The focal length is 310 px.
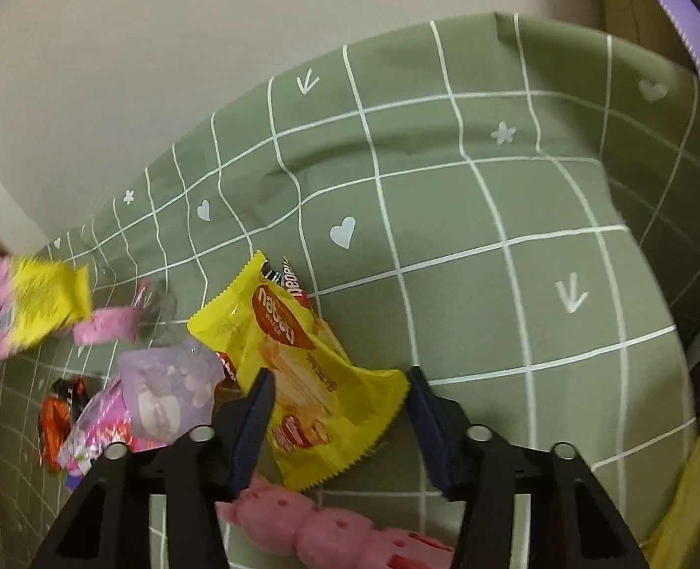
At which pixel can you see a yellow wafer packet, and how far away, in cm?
(309,362), 13.3 cm

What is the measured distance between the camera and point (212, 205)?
7.08 inches

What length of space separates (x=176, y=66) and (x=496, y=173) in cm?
20.5

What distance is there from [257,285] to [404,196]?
88mm

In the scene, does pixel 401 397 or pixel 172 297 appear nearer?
pixel 401 397

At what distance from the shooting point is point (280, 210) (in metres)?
0.168

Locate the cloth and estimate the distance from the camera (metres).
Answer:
(488,213), 0.122 metres

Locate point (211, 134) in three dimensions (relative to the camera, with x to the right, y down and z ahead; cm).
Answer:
(-8.8, -9.8, 16.5)

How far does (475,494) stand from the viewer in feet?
0.184

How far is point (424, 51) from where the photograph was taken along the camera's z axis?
0.114 m

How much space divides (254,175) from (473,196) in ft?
0.382

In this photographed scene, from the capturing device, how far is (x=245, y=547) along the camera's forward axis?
10.5 cm

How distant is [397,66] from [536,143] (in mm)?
82

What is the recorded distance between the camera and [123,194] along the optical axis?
0.212 m

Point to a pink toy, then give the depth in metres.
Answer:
[339, 536], 0.087 metres

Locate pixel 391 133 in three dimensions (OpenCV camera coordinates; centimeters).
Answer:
(2.1, -7.4, 13.6)

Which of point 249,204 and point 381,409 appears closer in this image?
point 381,409

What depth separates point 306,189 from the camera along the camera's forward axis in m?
0.157

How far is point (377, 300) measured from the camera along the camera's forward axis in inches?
5.47
